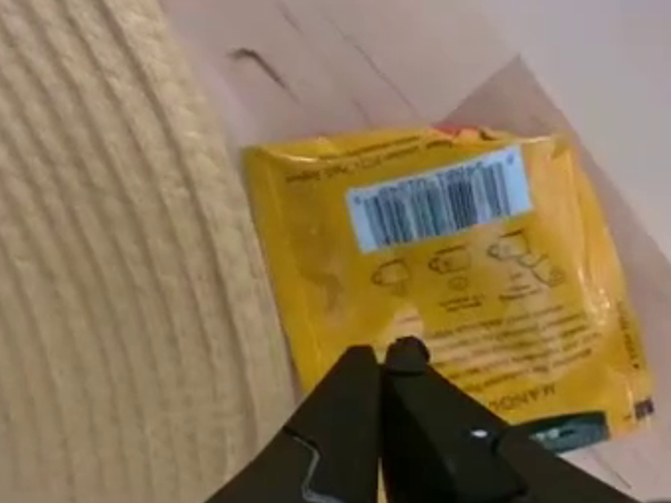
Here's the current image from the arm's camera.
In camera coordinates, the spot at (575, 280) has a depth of 13 centimeters.
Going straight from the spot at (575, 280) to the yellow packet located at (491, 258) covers 2 centimeters.
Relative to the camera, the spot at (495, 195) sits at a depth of 12 centimeters.
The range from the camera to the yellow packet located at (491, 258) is 12 centimeters.
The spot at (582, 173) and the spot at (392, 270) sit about 4 centimeters from each other.
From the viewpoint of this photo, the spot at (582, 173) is 13 centimeters away.
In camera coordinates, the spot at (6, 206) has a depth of 12 centimeters.
